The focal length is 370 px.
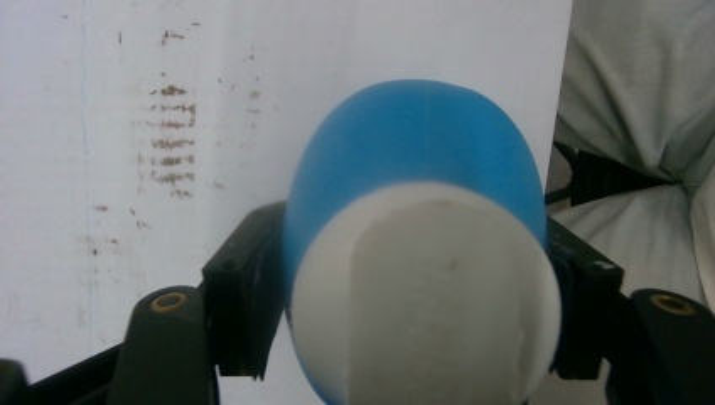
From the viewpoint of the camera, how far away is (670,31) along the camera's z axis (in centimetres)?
31.6

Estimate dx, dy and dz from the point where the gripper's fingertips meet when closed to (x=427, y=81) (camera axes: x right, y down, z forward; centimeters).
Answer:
(3.2, -7.9, 10.3)

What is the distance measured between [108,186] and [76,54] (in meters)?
0.088

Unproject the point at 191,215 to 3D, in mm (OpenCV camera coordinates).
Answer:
(-112, 8, 245)

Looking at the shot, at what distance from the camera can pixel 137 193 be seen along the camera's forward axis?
0.247 meters

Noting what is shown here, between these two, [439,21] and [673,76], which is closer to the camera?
[439,21]

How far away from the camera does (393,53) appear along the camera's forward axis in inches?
8.70

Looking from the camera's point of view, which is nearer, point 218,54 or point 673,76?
point 218,54

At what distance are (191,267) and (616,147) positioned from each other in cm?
43.0

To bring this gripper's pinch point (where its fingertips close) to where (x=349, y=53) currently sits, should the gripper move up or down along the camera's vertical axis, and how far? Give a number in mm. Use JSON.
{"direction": "up", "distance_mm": 99}

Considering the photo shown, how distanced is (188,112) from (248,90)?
4.3 centimetres

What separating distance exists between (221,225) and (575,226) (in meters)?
0.353

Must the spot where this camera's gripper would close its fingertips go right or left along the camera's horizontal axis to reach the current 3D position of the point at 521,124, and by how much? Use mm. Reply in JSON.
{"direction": "right", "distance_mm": 89}

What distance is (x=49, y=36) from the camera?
0.784ft

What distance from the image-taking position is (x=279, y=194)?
23.8 cm

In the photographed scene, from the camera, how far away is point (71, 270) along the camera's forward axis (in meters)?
0.258

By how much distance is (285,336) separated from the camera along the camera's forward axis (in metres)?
0.251

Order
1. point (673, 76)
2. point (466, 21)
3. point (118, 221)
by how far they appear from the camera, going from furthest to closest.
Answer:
point (673, 76) > point (118, 221) > point (466, 21)

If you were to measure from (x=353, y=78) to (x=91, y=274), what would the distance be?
0.227 m

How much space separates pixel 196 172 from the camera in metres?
0.241

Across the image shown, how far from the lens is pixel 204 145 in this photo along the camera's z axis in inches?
9.40

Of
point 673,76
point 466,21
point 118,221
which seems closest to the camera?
point 466,21

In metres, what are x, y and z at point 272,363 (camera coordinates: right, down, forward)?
(-0.059, 0.111, 0.253)

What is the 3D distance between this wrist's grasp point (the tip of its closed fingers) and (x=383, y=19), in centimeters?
15.8

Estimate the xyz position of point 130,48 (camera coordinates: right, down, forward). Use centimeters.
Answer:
(-14.7, -10.0, 23.5)

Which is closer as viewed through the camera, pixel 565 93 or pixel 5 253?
pixel 5 253

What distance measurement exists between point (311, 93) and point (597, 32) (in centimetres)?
27.7
